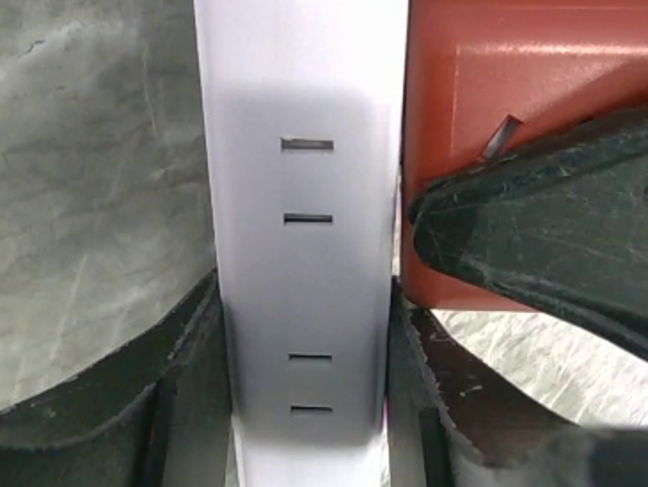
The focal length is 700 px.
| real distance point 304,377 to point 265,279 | 22 mm. |
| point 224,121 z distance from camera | 106 mm. |
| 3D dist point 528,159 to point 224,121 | 45 mm. |
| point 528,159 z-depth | 97 mm. |
